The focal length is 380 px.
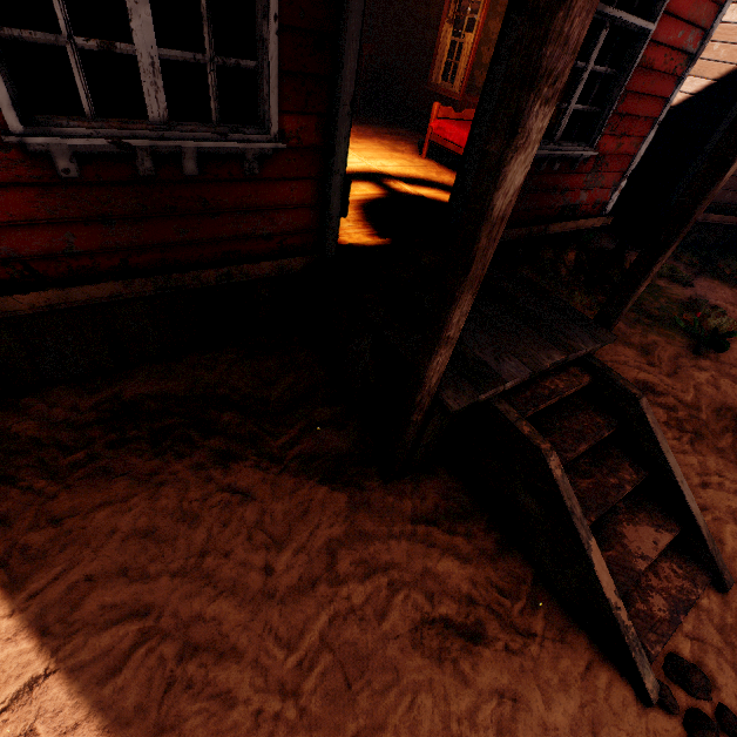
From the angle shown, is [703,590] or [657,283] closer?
[703,590]

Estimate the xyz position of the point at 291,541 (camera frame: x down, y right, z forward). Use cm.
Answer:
(113, -50, 245)

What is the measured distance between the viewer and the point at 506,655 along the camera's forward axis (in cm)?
218

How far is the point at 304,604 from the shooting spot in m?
2.19

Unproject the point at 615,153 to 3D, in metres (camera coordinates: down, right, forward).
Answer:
(-2.79, 3.20, 4.88)

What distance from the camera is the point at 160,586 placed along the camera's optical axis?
84.6 inches

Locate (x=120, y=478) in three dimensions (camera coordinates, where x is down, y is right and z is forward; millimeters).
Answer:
(751, -1699, 2568)

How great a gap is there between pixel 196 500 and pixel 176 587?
1.73ft

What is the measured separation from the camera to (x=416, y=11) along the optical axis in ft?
24.7

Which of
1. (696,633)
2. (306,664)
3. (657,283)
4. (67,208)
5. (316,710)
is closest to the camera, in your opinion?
(316,710)

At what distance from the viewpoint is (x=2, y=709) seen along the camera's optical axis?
1.70 meters

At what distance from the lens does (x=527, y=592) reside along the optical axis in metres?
2.44

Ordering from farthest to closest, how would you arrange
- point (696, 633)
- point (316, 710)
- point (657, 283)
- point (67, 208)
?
1. point (657, 283)
2. point (696, 633)
3. point (67, 208)
4. point (316, 710)

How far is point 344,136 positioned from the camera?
2732 millimetres

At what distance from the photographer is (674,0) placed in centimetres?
374

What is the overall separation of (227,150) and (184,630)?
2.87m

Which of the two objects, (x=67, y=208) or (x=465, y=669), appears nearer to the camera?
(x=465, y=669)

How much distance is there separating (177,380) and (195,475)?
99 cm

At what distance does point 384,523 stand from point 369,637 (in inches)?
26.6

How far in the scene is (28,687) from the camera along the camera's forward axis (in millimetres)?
1770

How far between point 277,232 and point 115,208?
110cm

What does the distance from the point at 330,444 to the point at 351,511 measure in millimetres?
581

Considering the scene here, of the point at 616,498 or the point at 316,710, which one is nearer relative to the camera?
the point at 316,710
